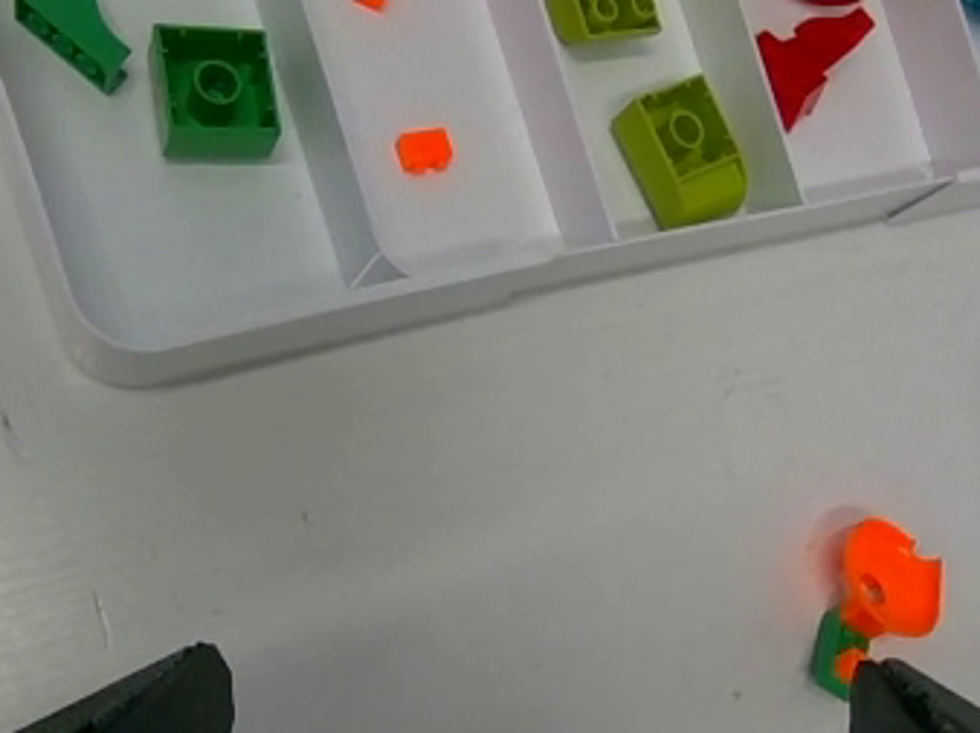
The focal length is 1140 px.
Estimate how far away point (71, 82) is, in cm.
32.7
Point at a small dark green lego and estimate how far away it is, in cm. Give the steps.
Position in the image: (216, 85)
Edges: (216, 27), (216, 157)
Size in the image = 157 - 27 = 130 px
Physical size ≈ 3.7 cm
Distance from the camera = focal length * physical size / size in the image = 1140 * 3.7 / 130 = 32.4 cm
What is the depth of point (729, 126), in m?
0.42
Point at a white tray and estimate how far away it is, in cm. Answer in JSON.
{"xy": [189, 270], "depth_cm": 33.7}
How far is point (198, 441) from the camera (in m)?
0.34
